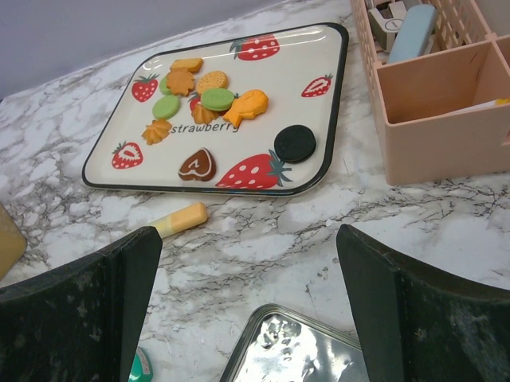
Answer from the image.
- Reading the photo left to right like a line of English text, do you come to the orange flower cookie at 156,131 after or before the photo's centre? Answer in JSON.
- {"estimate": "before"}
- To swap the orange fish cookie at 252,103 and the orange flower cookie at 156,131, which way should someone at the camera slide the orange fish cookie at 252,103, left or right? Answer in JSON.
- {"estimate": "left"}
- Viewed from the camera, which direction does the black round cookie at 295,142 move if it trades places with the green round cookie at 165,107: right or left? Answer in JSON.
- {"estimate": "left"}
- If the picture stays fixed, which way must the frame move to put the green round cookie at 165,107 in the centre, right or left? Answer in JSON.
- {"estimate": "left"}
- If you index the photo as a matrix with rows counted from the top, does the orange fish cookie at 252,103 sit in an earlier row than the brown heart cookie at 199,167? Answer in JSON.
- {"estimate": "yes"}
